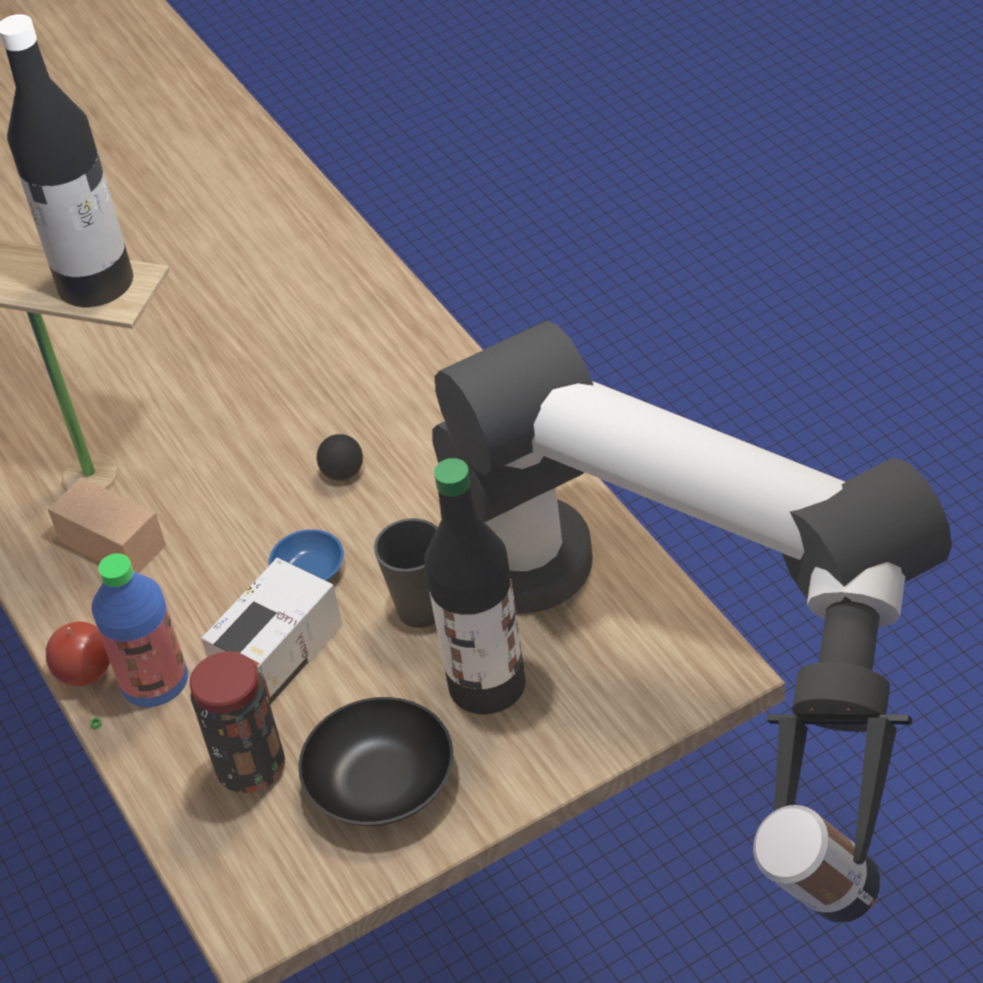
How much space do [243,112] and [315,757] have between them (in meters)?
1.058

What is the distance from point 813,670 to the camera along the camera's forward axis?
1840 millimetres

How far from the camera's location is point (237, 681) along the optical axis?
76.81 inches

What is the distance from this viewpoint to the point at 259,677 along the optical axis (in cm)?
196.7

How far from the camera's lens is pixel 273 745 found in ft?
6.599

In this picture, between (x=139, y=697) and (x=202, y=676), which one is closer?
(x=202, y=676)

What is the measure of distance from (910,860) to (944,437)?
747 mm

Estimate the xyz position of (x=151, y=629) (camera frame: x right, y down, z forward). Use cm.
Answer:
(-32.3, 13.1, 204.8)

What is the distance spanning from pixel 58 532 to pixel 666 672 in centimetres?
66.7

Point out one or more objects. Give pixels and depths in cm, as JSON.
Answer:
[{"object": "box", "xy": [106, 525], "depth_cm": 222.3}, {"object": "ball", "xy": [339, 457], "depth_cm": 227.0}]

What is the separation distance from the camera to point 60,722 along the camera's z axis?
3.005 m

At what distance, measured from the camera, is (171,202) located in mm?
2664

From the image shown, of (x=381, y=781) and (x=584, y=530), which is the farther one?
(x=584, y=530)

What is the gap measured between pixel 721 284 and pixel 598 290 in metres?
0.199

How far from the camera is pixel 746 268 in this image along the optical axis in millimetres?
3504

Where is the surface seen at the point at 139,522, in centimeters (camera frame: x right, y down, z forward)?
(-36.3, 3.2, 222.1)

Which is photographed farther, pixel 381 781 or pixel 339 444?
pixel 339 444

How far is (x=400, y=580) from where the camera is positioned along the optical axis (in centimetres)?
209.0
